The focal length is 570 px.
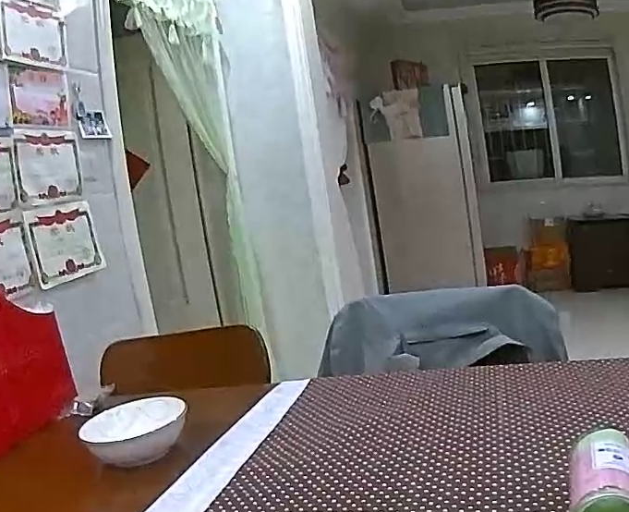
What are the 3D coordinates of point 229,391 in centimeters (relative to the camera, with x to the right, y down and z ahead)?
(-16.0, 24.6, 102.5)

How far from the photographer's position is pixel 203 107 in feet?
7.84

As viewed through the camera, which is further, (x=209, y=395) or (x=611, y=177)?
(x=611, y=177)

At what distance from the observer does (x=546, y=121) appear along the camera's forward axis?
489.4 centimetres

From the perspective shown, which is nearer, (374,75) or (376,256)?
(376,256)

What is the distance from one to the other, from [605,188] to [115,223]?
451.8 centimetres

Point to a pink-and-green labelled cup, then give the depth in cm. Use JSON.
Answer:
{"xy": [602, 483], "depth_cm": 39.0}

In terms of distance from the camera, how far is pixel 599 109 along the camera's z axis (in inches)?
185.73

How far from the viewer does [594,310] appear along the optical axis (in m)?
3.90

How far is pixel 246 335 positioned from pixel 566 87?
4.70 meters

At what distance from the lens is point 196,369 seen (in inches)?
47.83

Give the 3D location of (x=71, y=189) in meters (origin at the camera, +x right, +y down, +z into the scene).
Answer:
(-0.689, -0.212, 1.517)

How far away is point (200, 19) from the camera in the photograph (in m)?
2.42

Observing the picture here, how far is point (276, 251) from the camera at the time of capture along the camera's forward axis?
2.68m

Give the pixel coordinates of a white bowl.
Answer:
[131, 428]

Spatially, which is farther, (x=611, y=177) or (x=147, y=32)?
(x=611, y=177)

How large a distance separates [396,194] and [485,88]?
174.0 cm

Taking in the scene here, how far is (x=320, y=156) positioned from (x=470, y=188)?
1.73 m

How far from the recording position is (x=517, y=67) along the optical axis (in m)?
4.89
